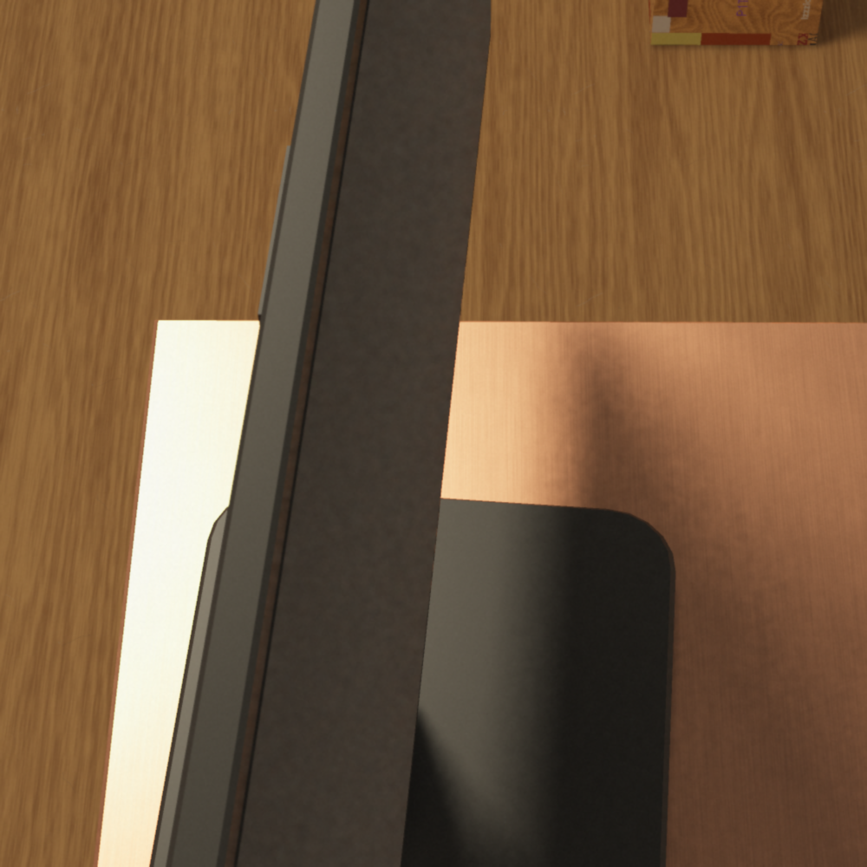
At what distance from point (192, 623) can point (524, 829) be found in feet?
0.466

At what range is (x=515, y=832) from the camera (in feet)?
2.519

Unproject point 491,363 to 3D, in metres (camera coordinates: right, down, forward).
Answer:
(0.022, -0.027, 0.897)

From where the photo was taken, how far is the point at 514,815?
772 millimetres

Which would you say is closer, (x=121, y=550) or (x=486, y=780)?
(x=486, y=780)

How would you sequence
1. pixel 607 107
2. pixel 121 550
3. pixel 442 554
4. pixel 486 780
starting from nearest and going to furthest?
pixel 486 780 → pixel 442 554 → pixel 121 550 → pixel 607 107

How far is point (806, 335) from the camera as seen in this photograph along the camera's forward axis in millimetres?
903

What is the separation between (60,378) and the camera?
2029 millimetres

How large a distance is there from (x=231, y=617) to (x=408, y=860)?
0.441 metres

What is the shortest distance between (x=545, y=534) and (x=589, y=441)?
0.053 meters

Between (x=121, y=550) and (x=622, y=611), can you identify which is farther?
(x=121, y=550)

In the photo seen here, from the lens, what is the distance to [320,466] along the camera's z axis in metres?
0.394

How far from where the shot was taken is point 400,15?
49.1 cm

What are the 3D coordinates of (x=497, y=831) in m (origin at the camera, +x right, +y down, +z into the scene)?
(0.021, 0.132, 0.768)

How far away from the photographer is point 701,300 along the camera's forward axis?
6.797 ft

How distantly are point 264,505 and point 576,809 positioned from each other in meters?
0.446

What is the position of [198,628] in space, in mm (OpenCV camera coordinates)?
(-83, 69, 817)

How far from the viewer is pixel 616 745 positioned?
0.787 m

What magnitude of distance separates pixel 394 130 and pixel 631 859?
34.5cm

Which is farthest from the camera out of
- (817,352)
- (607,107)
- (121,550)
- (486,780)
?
(607,107)

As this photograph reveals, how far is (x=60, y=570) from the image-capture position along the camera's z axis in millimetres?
1910

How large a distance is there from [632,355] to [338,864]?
1.482 feet
